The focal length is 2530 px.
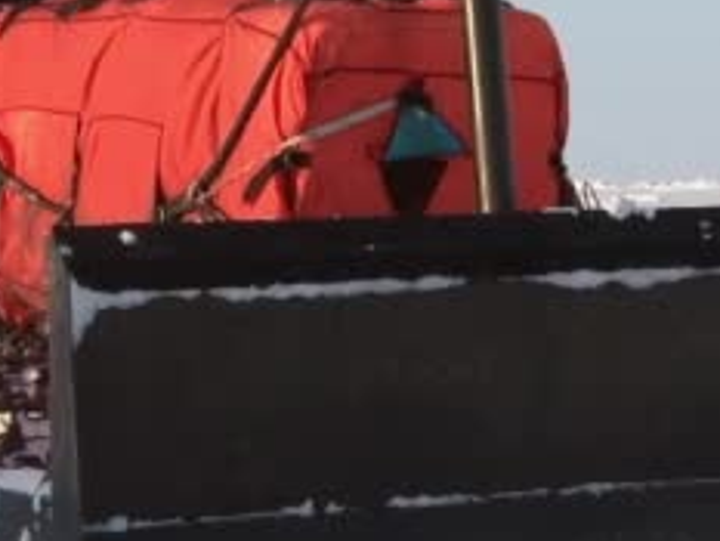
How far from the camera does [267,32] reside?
6.21 meters

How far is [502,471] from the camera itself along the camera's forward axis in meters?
5.41

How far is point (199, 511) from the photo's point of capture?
17.1ft

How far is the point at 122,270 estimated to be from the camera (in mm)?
5097

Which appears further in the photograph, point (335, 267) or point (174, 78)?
point (174, 78)

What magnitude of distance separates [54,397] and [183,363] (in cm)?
28

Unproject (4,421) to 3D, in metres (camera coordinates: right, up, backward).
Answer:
(-0.90, -0.38, -6.44)

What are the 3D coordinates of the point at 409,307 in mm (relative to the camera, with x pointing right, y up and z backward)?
(104, -78, -5309)

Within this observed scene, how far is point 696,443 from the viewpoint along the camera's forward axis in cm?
557

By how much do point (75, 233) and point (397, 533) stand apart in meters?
0.93

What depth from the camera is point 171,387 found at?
5.18 meters

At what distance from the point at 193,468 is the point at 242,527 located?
17 centimetres

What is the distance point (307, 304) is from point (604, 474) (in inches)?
30.4

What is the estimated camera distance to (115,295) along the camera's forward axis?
5.11 metres

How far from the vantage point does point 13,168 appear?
23.5ft

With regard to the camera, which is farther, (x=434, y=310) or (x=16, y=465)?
(x=16, y=465)

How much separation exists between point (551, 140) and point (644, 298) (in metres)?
1.35

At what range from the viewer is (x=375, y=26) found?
618cm

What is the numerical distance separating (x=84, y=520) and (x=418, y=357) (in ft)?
2.57

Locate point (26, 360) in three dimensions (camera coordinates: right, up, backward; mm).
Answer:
(-865, -232, -6574)

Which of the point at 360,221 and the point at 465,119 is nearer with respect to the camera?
the point at 360,221
